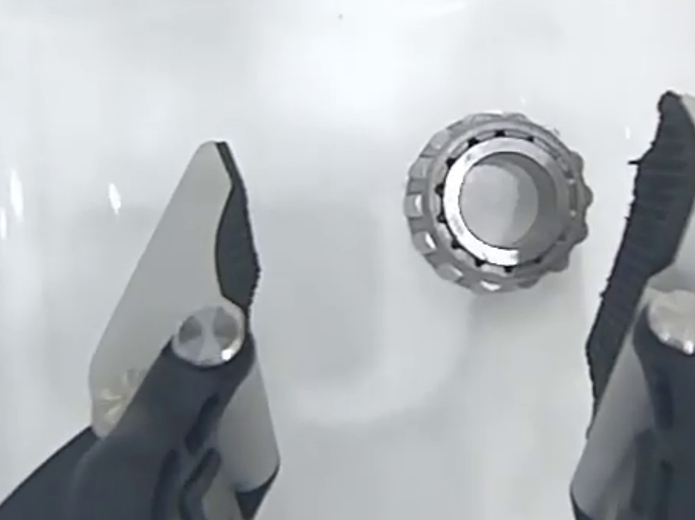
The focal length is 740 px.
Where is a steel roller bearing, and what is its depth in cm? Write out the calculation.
Position in the image: (494, 205)
Edge pixels: (404, 202), (590, 202)
Apparent span = 590 - 404 = 186 px
Actual span ≈ 4.0 cm
Depth = focal length · actual span / apparent span = 740 · 4.0 / 186 = 15.9 cm
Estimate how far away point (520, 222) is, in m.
0.164
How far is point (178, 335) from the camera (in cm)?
8.8
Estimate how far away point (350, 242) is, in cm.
16.1
